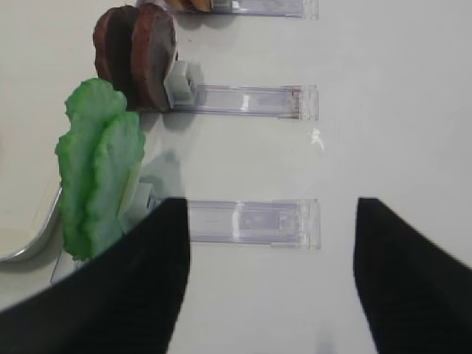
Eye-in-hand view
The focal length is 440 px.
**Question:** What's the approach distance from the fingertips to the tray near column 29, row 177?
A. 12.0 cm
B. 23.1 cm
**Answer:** B.

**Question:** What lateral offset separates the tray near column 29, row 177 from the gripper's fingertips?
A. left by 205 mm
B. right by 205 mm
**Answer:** A.

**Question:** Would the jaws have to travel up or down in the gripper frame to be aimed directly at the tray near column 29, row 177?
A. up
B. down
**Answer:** B.

